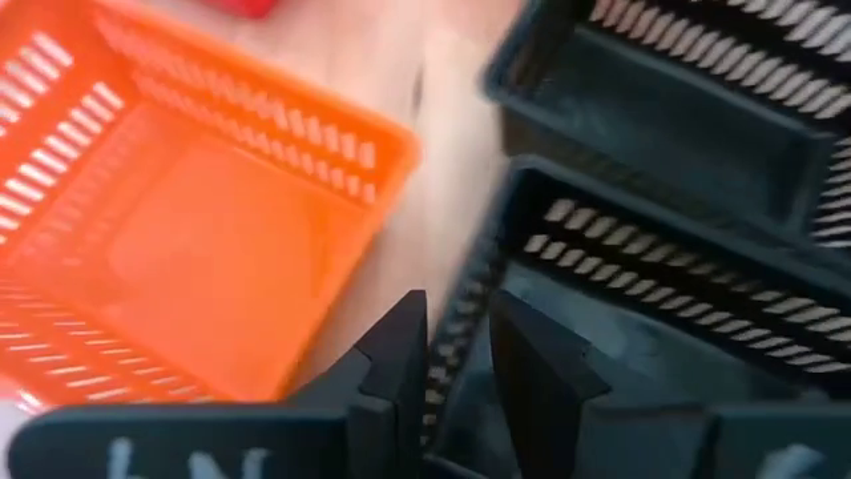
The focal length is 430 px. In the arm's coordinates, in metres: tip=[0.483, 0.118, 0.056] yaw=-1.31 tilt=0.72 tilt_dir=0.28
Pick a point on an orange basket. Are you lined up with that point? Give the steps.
Orange basket: pixel (201, 226)
Where the gripper would land if lowered vertically: (461, 324)
Gap right in the image ≈ -0.109 m
Gap up in the image ≈ 0.050 m
Image right, in the arm's axes = (cos(yaw), sin(yaw)) = (cos(-1.31), sin(-1.31)) = (0.258, -0.966)
Image up, in the arm's axes = (-sin(yaw), cos(yaw)) = (0.966, 0.258)
Move = gap right · image right + gap up · image up = -0.109 · (0.258, -0.966) + 0.050 · (0.966, 0.258) = (0.020, 0.118) m
Target = tip + move = (0.483, 0.118) + (0.020, 0.118) = (0.503, 0.236) m
Distance to move = √(0.020² + 0.118²) = 0.120 m
Lined up (within 0.02 m)? 0.120 ≥ 0.02, so no
